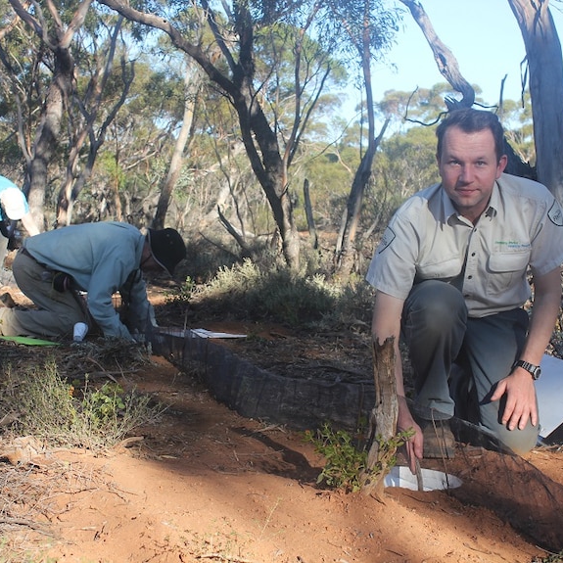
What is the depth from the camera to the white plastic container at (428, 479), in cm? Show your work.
Opposite edges: (385, 476), (462, 484)
Physical size parallel to the image plane ~ 28.0 cm
Size in the image = sqrt((462 - 385)**2 + (484 - 476)**2) = 77 px
Focal length ~ 790 px
Distance = focal length * physical size / size in the image = 790 * 28.0 / 77 = 287.3 cm
